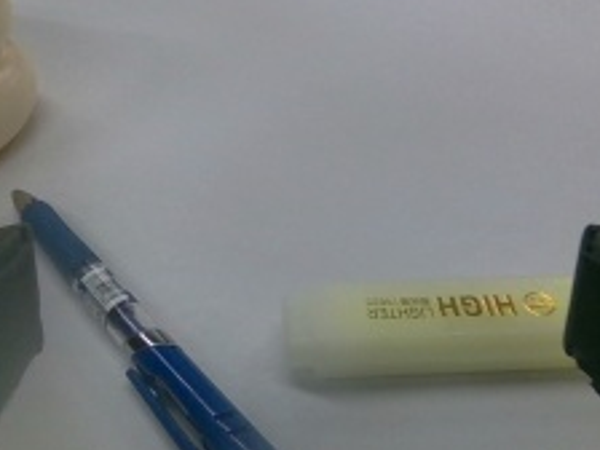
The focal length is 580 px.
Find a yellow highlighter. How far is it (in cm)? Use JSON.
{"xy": [427, 328], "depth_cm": 14.0}
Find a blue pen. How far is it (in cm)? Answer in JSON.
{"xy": [151, 344], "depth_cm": 14.7}
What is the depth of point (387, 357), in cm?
13.9
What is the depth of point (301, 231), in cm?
18.8
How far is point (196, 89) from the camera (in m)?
0.26
